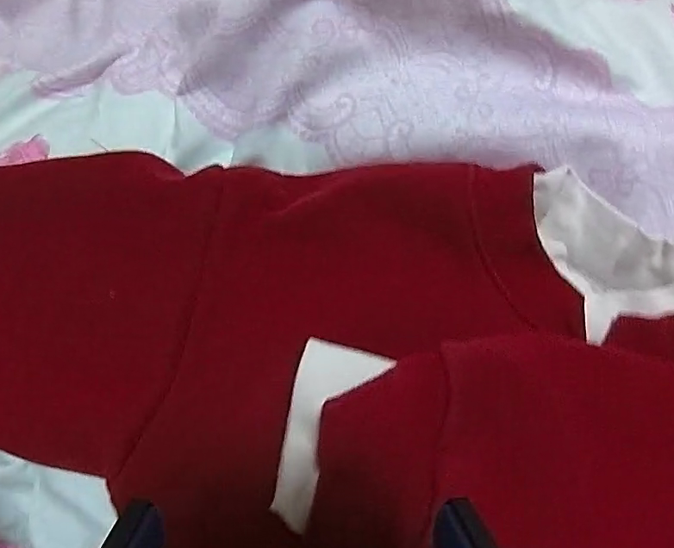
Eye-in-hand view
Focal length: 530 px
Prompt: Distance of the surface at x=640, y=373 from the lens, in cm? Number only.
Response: 19.7

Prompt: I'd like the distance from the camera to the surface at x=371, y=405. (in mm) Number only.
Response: 185

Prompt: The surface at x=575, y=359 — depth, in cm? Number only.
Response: 18.8

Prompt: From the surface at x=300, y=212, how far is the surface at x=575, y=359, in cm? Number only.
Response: 13.1

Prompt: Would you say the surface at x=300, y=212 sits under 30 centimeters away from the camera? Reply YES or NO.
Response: YES.

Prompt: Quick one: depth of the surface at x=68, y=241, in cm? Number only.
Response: 22.9

